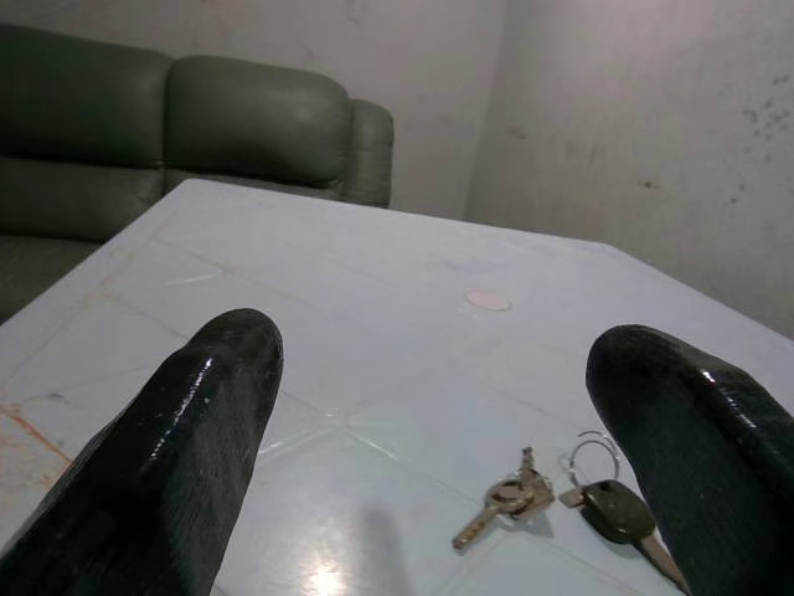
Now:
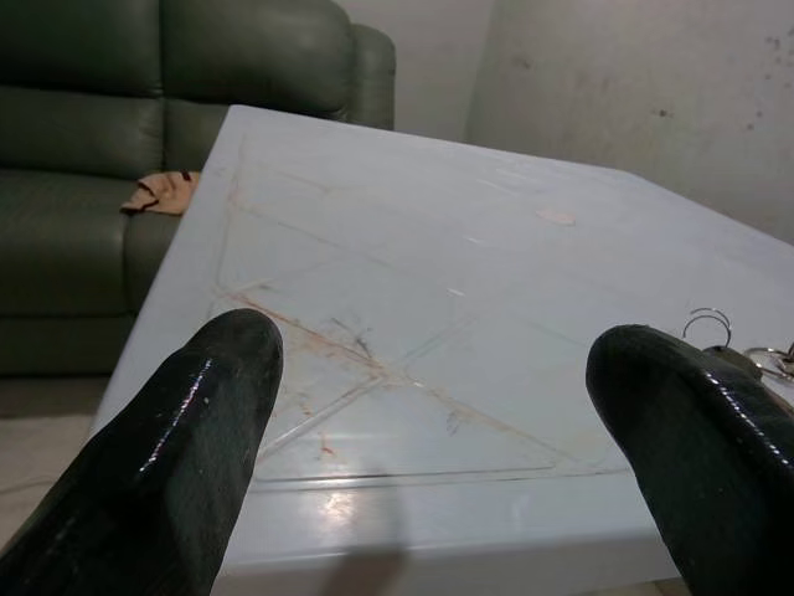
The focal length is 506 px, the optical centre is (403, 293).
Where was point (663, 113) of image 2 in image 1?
[648, 185]
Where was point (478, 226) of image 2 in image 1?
[381, 312]
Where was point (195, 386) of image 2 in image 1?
on the gripper
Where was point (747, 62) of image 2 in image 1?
[727, 135]
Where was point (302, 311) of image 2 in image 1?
[74, 421]
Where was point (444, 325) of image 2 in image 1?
hidden
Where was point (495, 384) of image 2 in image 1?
[258, 529]
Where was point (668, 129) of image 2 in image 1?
[653, 201]
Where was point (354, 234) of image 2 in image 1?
hidden
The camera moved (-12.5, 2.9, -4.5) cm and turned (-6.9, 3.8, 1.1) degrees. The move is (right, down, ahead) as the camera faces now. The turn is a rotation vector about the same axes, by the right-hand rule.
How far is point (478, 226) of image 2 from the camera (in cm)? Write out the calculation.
Same point in image 1: (381, 312)
Lens distortion: small
Corrected for the turn = (381, 312) rotated by (6.9, -3.8, -1.1) degrees = (347, 252)
Parallax in x = 347 - 478 = -131 px
Pixels from centre = 347 - 403 = -56 px
Depth = (focal length * move right - pixels from centre * move ahead) / parallax = (506 * (-12.5) - (-56) * (-4.5)) / (-131) = (-6325 - 252) / (-131) = -6577 / (-131) = 50.2 cm
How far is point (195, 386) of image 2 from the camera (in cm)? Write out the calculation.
Same point in image 1: it moves with the camera, so can't triangulate
Depth ≈ 7.0 cm
